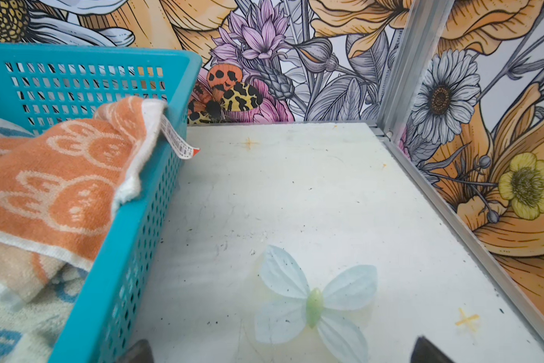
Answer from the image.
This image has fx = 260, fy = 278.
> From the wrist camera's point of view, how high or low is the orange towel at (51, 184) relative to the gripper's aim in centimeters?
1.9 centimetres up.
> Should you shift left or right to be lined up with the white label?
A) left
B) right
A) left
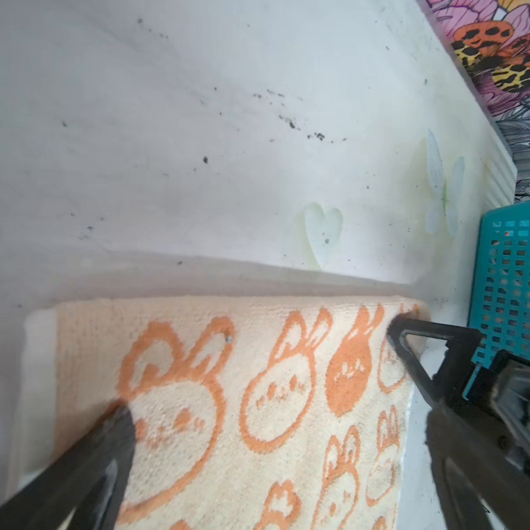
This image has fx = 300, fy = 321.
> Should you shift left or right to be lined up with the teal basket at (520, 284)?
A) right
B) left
A) right
